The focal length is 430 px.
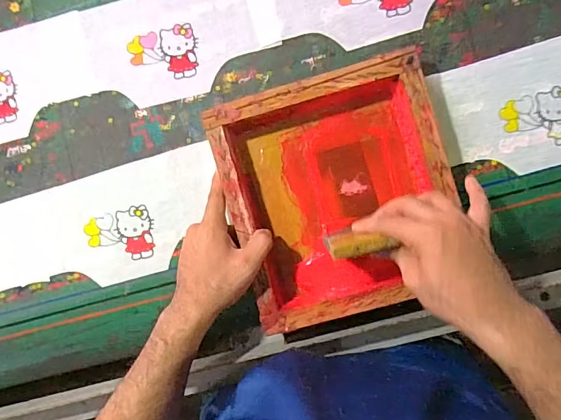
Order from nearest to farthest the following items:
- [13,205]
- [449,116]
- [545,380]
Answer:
[545,380]
[449,116]
[13,205]

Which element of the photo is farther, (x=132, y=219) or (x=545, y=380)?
(x=132, y=219)

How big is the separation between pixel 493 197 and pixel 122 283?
1.510 feet

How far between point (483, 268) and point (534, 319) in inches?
2.11

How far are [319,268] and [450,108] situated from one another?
0.792 feet

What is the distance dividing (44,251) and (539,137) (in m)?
0.613

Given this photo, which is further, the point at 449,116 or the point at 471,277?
the point at 449,116

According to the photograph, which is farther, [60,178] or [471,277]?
[60,178]

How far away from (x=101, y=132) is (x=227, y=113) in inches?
6.99

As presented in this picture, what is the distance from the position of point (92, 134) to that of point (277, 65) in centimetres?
24.6

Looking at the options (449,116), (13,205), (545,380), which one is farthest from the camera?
(13,205)

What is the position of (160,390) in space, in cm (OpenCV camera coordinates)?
(-11.2, 16.9, 40.5)

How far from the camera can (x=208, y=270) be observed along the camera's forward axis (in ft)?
1.495

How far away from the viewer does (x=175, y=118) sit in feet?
1.762

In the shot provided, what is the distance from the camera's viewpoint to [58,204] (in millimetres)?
550

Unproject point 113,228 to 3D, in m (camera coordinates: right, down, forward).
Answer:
(-0.209, 0.023, 0.541)

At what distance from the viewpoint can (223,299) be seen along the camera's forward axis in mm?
449

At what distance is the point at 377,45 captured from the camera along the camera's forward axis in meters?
0.519

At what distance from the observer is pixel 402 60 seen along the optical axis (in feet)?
1.538

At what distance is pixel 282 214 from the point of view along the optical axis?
1.706 ft

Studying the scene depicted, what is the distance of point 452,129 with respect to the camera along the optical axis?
503mm

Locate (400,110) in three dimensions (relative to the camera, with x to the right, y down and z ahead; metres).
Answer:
(0.139, -0.116, 0.502)

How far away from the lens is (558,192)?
0.498 meters
